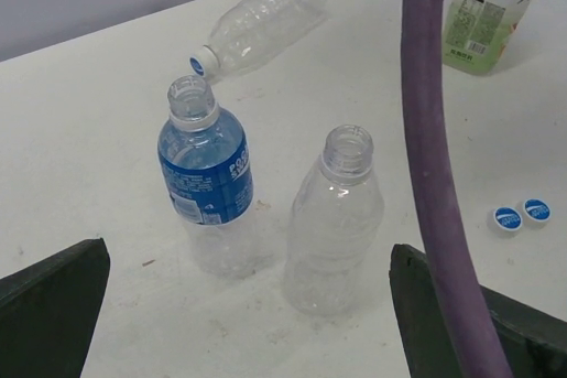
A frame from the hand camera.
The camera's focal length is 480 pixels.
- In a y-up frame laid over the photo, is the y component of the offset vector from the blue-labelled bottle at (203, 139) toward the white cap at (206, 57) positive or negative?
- Positive.
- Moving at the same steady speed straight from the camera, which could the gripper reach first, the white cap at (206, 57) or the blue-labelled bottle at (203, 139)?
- The blue-labelled bottle.
